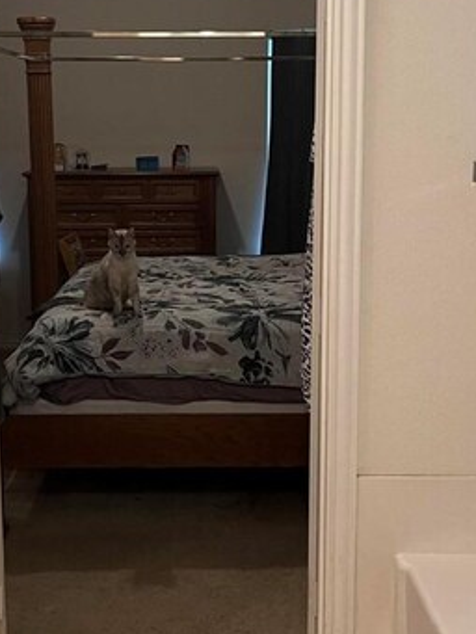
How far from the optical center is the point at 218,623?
3364 mm

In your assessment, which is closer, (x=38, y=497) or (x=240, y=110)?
(x=38, y=497)

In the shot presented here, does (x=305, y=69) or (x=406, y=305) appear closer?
(x=406, y=305)

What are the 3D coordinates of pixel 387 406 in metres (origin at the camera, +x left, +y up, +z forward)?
(-0.34, -0.21, 2.61)

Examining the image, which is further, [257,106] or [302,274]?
[257,106]

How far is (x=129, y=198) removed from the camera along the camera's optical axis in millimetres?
6735

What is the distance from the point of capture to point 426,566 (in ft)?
8.50

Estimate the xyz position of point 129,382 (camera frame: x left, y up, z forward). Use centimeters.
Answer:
(39, -24, 407)

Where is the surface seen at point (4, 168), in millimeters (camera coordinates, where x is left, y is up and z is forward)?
(1417, 901, 6882)

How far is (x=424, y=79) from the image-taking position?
8.14 feet

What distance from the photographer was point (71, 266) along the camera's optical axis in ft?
21.0

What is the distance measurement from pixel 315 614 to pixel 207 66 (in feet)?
15.6

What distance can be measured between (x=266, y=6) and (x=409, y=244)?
4617 mm

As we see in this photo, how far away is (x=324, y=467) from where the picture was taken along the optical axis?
263cm

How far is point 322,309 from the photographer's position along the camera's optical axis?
2.57 meters

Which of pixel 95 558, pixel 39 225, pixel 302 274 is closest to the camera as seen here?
pixel 95 558

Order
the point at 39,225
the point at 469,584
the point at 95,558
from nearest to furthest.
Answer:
1. the point at 469,584
2. the point at 95,558
3. the point at 39,225

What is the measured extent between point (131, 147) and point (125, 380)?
3.23m

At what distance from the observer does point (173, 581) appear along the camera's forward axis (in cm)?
366

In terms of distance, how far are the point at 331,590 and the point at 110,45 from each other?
4907 mm

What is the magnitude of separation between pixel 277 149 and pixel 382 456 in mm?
4549

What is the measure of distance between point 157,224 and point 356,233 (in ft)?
14.4

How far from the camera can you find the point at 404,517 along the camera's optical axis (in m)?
2.65
